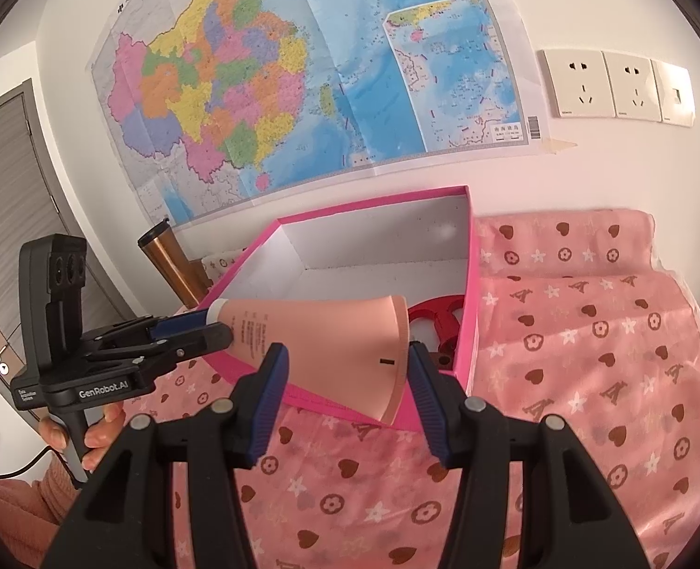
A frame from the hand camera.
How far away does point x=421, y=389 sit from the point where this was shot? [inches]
3.6 in.
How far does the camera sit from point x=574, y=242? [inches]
11.0 in.
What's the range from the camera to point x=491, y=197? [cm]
32.6 cm.
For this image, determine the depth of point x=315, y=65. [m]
0.290 m.
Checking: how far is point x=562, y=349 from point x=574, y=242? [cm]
15.7 cm.
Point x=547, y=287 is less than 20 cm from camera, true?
No.
